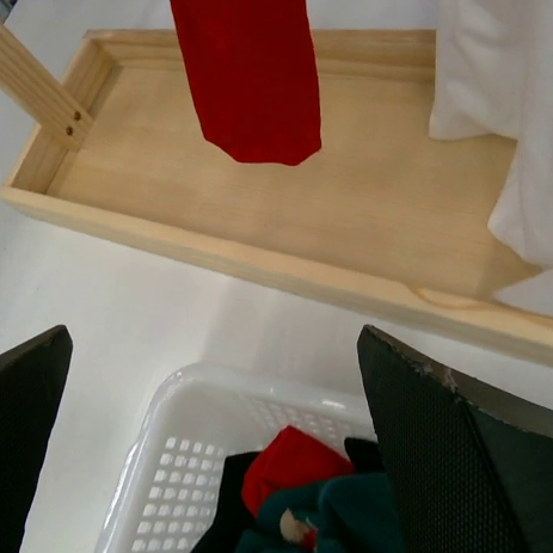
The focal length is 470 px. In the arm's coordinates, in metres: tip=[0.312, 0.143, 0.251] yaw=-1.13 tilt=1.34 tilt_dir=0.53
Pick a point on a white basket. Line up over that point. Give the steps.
White basket: pixel (209, 413)
Where the gripper would land: (303, 405)
Error right in the image: about -0.065 m
Error up in the image: about 0.002 m
Image right, in the arm's axes = (cos(yaw), sin(yaw)) = (cos(-1.13), sin(-1.13)) = (0.427, -0.904)
Image up, in the arm's axes = (-sin(yaw), cos(yaw)) = (0.904, 0.427)
Move = error right * image right + error up * image up = -0.065 * (0.427, -0.904) + 0.002 * (0.904, 0.427) = (-0.026, 0.060) m
Goal = tip + move = (0.312, 0.143) + (-0.026, 0.060) = (0.286, 0.203) m
Length of the move = sqrt((-0.026)^2 + 0.060^2) = 0.065 m
Lined up already (within 0.02 m)? 0.065 >= 0.02, so no
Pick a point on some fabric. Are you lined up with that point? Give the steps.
Fabric: pixel (294, 461)
Where the gripper would land: (303, 405)
Error right in the image: about -0.019 m
Error up in the image: about -0.025 m
Image right, in the arm's axes = (cos(yaw), sin(yaw)) = (cos(-1.13), sin(-1.13)) = (0.427, -0.904)
Image up, in the arm's axes = (-sin(yaw), cos(yaw)) = (0.904, 0.427)
Move = error right * image right + error up * image up = -0.019 * (0.427, -0.904) + (-0.025) * (0.904, 0.427) = (-0.031, 0.007) m
Goal = tip + move = (0.312, 0.143) + (-0.031, 0.007) = (0.281, 0.150) m
Length of the move = sqrt((-0.031)^2 + 0.007^2) = 0.032 m
Lined up (within 0.02 m)? 0.032 >= 0.02, so no
